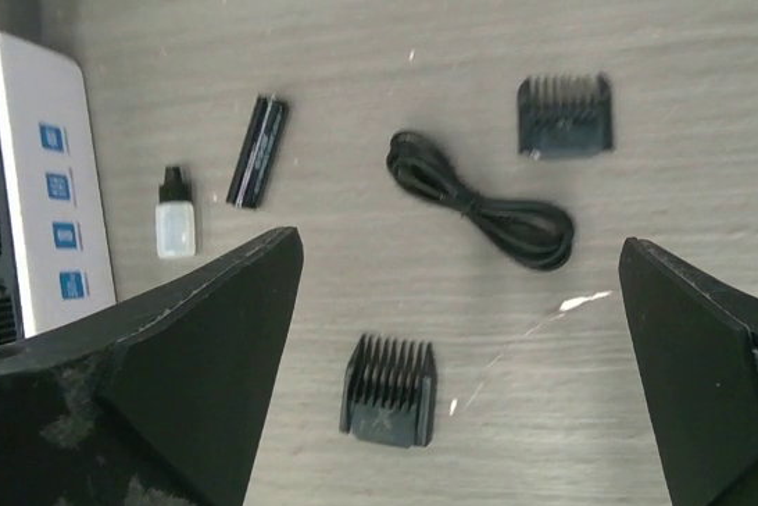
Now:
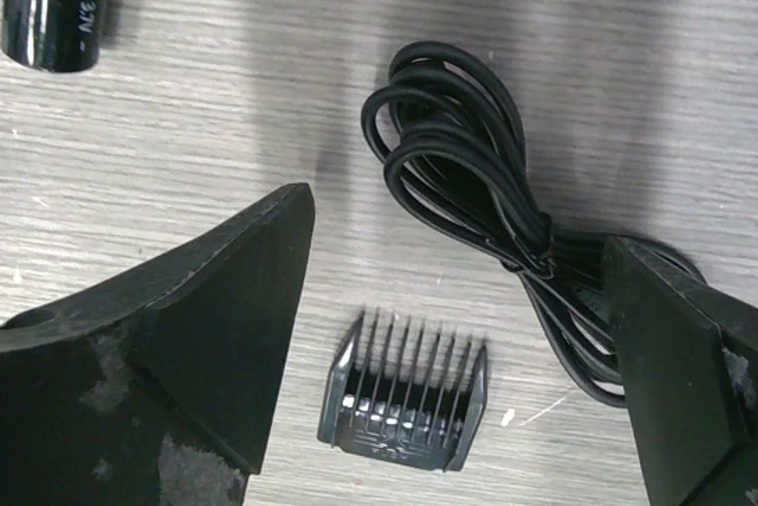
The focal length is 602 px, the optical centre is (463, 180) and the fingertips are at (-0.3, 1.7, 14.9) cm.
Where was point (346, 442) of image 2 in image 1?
[354, 430]
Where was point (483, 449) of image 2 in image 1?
[442, 441]
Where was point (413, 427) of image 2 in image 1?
[391, 413]
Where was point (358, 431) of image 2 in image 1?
[360, 421]
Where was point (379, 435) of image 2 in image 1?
[373, 422]
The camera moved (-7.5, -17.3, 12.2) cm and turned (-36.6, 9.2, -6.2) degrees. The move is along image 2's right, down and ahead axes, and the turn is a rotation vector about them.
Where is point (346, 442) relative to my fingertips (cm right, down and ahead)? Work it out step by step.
Match in image 1: (354, 430)
Lens distortion: small
Corrected for the turn = (354, 430) rotated by (36.6, -9.2, 6.2) degrees = (249, 12)
Parallax in y = 12 − 442 = -430 px
Pixels from centre = 12 − 180 = -168 px
Depth = (focal length × move down − pixels from centre × move ahead) / parallax = (602 × (-17.3) − (-168) × 12.2) / (-430) = (-10414.6 − (-2049.6)) / (-430) = -8365 / (-430) = 19.5 cm
Right of the camera = (x − centre x) × depth / focal length = (346 − 463) × 19.5 / 602 = -3.8 cm
Down from the camera = (y − centre y) × depth / focal length = (442 − 180) × 19.5 / 602 = 8.5 cm
Offset = (right, down, depth) − fingertips = (-3.8, 8.5, 19.5) − (-0.3, 1.7, 14.9) = (-3.5, 6.8, 4.6) cm
Is that point where the fingertips would close? no
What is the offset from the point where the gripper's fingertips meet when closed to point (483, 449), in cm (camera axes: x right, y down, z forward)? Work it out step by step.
Match in image 1: (442, 441)
Lens distortion: small
Corrected for the turn = (442, 441) rotated by (36.6, -9.2, 6.2) degrees = (338, 31)
Parallax in y = 31 − 449 = -418 px
Pixels from centre = 31 − 180 = -149 px
Depth = (focal length × move down − pixels from centre × move ahead) / parallax = (602 × (-17.3) − (-149) × 12.2) / (-418) = (-10414.6 − (-1817.8)) / (-418) = -8596.8 / (-418) = 20.6 cm
Right of the camera = (x − centre x) × depth / focal length = (483 − 463) × 20.6 / 602 = 0.7 cm
Down from the camera = (y − centre y) × depth / focal length = (449 − 180) × 20.6 / 602 = 9.2 cm
Offset = (right, down, depth) − fingertips = (0.7, 9.2, 20.6) − (-0.3, 1.7, 14.9) = (1.0, 7.5, 5.7) cm
Is that point where the fingertips would close? no
